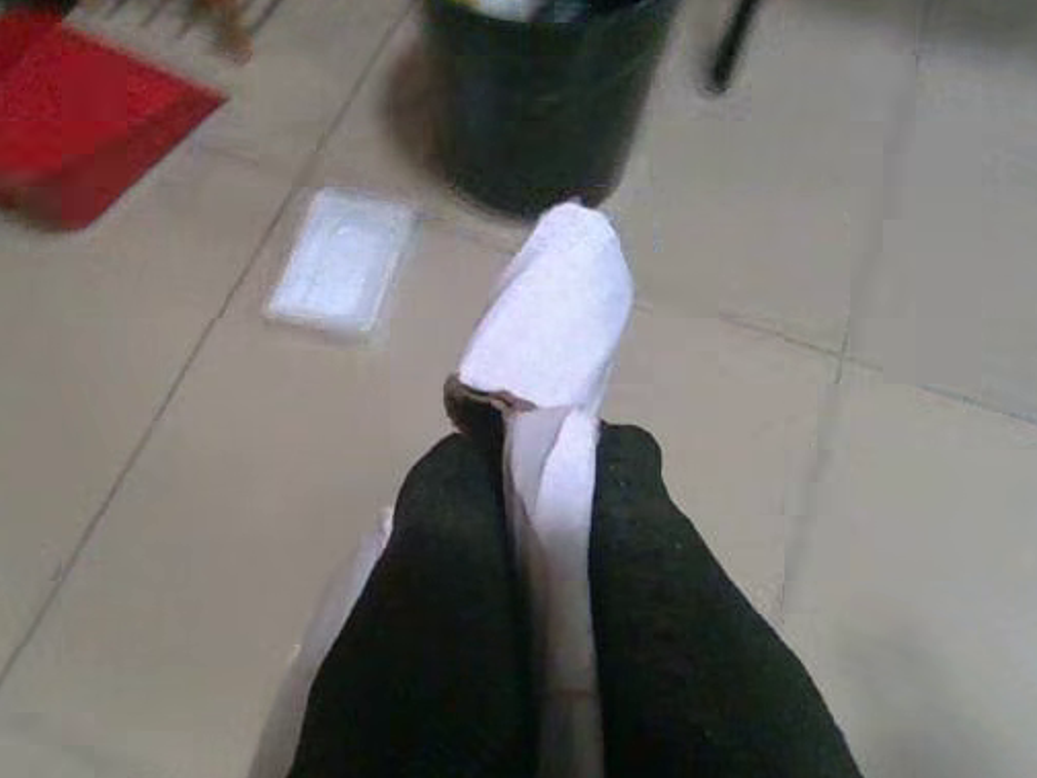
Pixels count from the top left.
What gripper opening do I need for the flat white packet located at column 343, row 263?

11.4 cm

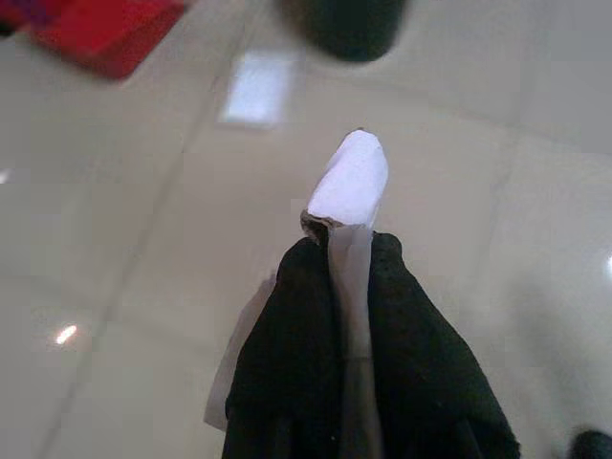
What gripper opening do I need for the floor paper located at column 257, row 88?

11.9 cm

